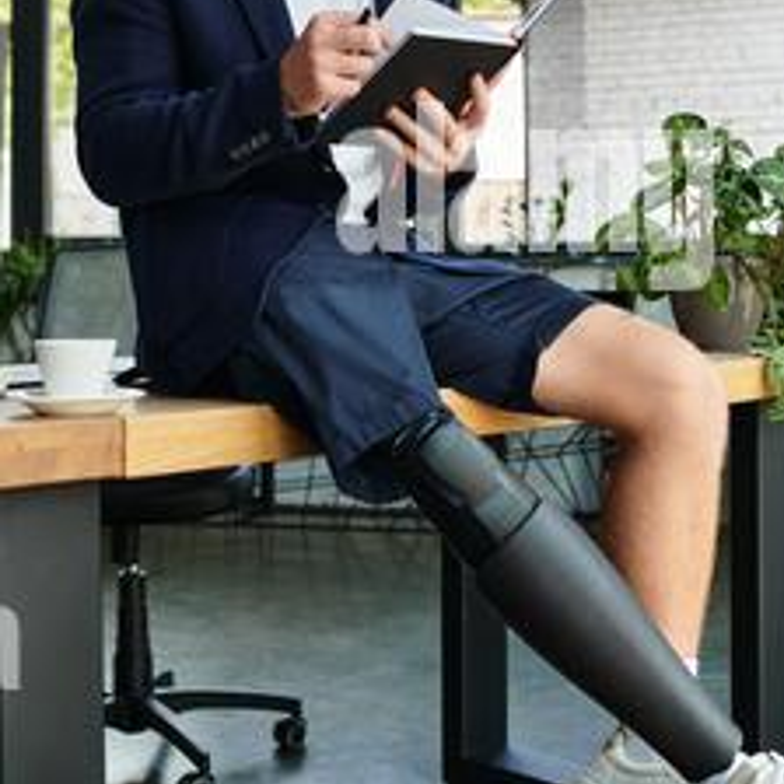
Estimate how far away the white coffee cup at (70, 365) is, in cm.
163.8
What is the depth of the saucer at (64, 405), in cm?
159.7
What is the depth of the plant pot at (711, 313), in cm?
249.0
